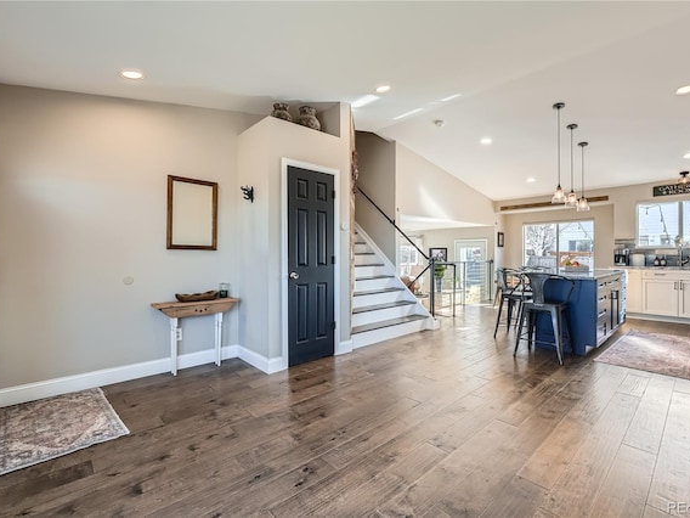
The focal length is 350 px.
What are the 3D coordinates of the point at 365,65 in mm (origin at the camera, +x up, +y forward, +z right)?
(1769, 3169, 188)

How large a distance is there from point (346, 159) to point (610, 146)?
168 inches

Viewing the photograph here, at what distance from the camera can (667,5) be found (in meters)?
2.59

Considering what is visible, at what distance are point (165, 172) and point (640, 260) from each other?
8118mm

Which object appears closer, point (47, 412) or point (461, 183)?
point (47, 412)

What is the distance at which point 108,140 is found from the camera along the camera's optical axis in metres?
3.32

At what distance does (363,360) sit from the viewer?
399 cm

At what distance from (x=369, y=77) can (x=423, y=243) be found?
841 centimetres

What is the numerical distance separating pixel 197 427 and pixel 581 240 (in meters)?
8.67

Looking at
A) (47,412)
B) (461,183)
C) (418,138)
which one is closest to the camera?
(47,412)

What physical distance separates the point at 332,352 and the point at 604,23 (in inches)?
159

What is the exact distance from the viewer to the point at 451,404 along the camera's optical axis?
2820 mm

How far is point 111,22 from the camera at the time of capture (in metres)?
2.26

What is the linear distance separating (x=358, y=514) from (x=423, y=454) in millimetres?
641

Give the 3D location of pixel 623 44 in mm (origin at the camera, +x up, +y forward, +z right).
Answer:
(2027, 3191, 2639)

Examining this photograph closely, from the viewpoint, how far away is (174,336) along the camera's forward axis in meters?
3.58

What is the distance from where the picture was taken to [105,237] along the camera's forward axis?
130 inches

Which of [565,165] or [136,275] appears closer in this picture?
[136,275]

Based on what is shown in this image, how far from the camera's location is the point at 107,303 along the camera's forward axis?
10.9 ft

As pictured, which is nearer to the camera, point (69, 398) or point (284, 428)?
point (284, 428)

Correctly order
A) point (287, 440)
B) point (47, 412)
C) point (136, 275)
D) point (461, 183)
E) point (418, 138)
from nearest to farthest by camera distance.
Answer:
point (287, 440)
point (47, 412)
point (136, 275)
point (418, 138)
point (461, 183)

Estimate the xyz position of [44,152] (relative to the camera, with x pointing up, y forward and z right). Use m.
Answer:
(0.90, 3.04, -2.54)

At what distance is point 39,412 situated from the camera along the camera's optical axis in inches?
110
